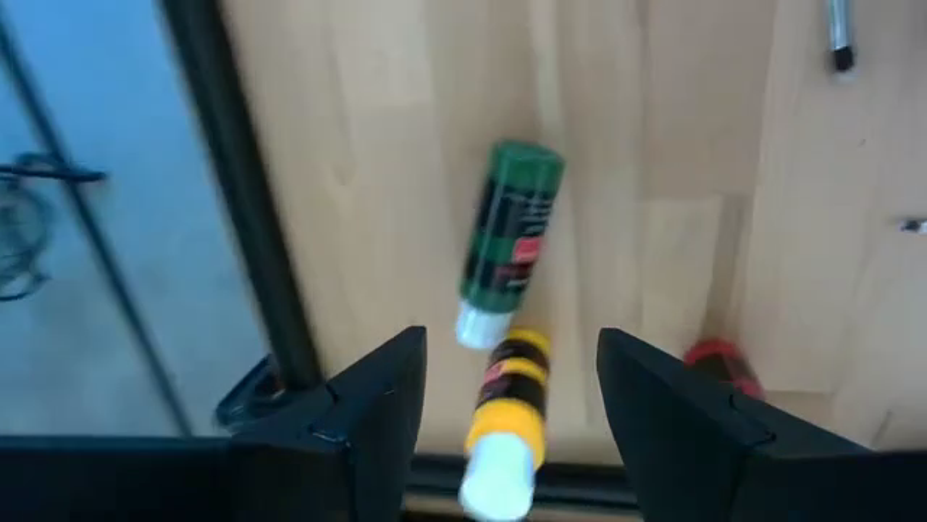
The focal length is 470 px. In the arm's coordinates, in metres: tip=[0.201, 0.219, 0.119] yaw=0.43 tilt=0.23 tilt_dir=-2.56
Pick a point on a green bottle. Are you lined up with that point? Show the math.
Green bottle: at (526, 166)
Where the gripper would land: (547, 220)
Gap right in the picture ≈ -0.010 m
Gap up in the picture ≈ 0.023 m
Picture right, in the arm's axes = (cos(yaw), sin(yaw)) = (cos(0.43), sin(0.43)) = (0.909, 0.417)
Picture up, in the arm's axes = (-sin(yaw), cos(yaw)) = (-0.417, 0.909)
Move = gap right × picture right + gap up × picture up = -0.010 × (0.909, 0.417) + 0.023 × (-0.417, 0.909) = (-0.019, 0.017) m
Goal = tip + move = (0.201, 0.219) + (-0.019, 0.017) = (0.182, 0.236) m
Distance to move = √((-0.019)² + 0.017²) = 0.025 m
Lined up (within 0.02 m)? 0.025 ≥ 0.02, so no
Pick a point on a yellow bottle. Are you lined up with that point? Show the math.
Yellow bottle: at (507, 429)
Where the gripper would land: (547, 220)
Gap right in the picture ≈ -0.008 m
Gap up in the picture ≈ -0.075 m
Picture right, in the arm's axes = (cos(yaw), sin(yaw)) = (cos(0.43), sin(0.43)) = (0.909, 0.417)
Picture up, in the arm's axes = (-sin(yaw), cos(yaw)) = (-0.417, 0.909)
Move = gap right × picture right + gap up × picture up = -0.008 × (0.909, 0.417) + (-0.075) × (-0.417, 0.909) = (0.024, -0.072) m
Goal = tip + move = (0.201, 0.219) + (0.024, -0.072) = (0.225, 0.147) m
Distance to move = √(0.024² + (-0.072)²) = 0.076 m
Lined up (within 0.02 m)? 0.076 ≥ 0.02, so no
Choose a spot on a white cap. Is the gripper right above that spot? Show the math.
White cap: at (497, 487)
Where the gripper would land: (547, 220)
Gap right in the picture ≈ -0.008 m
Gap up in the picture ≈ -0.087 m
Picture right, in the arm's axes = (cos(yaw), sin(yaw)) = (cos(0.43), sin(0.43)) = (0.909, 0.417)
Picture up, in the arm's axes = (-sin(yaw), cos(yaw)) = (-0.417, 0.909)
Move = gap right × picture right + gap up × picture up = -0.008 × (0.909, 0.417) + (-0.087) × (-0.417, 0.909) = (0.029, -0.082) m
Goal = tip + move = (0.201, 0.219) + (0.029, -0.082) = (0.230, 0.137) m
Distance to move = √(0.029² + (-0.082)²) = 0.087 m
Lined up (within 0.02 m)? 0.087 ≥ 0.02, so no
